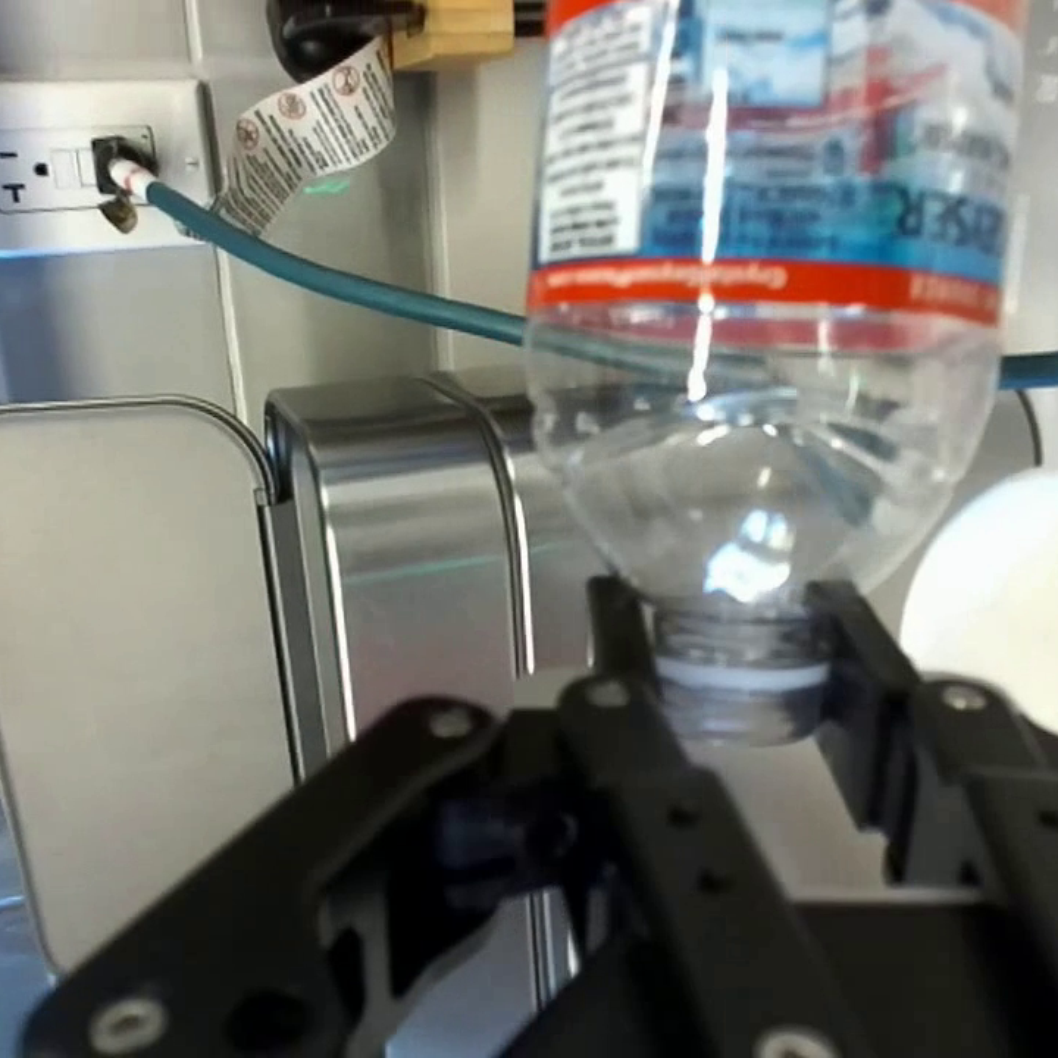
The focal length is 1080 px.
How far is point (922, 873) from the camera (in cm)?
11.9
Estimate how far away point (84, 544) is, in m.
0.351
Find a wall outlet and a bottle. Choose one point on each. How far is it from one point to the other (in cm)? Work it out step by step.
Wall outlet: pixel (8, 130), depth ~ 43.8 cm
Bottle: pixel (766, 354), depth ~ 14.0 cm
Gap in the image plane ~ 27.9 cm
Depth gap = 43.8 - 14.0 = 29.8 cm
Distance = sqrt(gap in the image plane**2 + depth gap**2) = sqrt(27.9**2 + 29.8**2) = 40.8 cm
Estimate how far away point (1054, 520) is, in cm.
17.1
